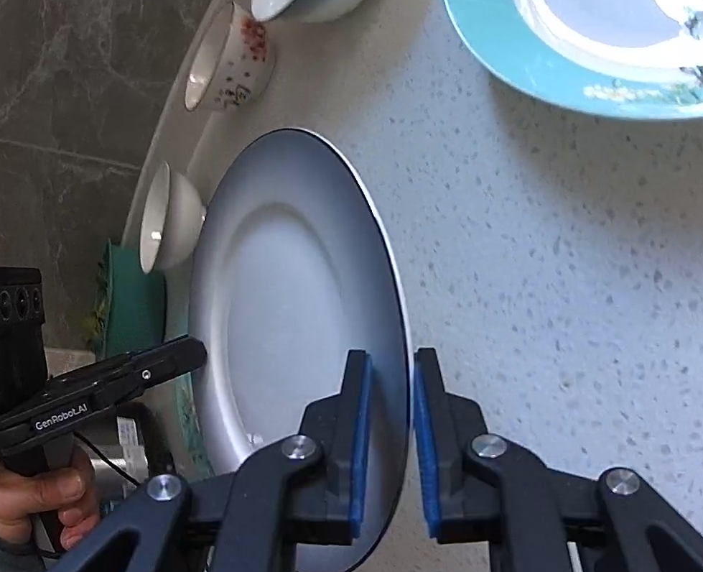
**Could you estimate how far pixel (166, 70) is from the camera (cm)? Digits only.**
44.3

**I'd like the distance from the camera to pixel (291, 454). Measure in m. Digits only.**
0.082

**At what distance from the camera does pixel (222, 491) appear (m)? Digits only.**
0.075

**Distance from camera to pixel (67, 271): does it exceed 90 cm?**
No

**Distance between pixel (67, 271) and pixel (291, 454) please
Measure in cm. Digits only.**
69.6

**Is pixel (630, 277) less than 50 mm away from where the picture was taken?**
No

